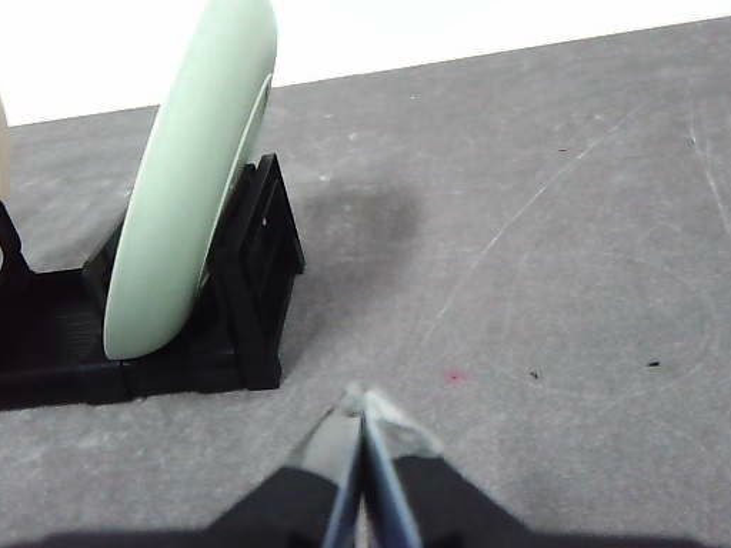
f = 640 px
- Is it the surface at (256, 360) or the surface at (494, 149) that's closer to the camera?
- the surface at (256, 360)
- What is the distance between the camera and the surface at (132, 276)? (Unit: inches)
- 9.5 inches
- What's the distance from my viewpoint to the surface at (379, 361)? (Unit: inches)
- 12.9 inches
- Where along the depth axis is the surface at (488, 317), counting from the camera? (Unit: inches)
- 13.5 inches
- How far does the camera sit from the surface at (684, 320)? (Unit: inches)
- 12.3 inches
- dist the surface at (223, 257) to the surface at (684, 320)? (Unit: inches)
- 8.7 inches
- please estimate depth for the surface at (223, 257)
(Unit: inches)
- 11.2 inches
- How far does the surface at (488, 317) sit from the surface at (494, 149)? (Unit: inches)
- 8.6 inches
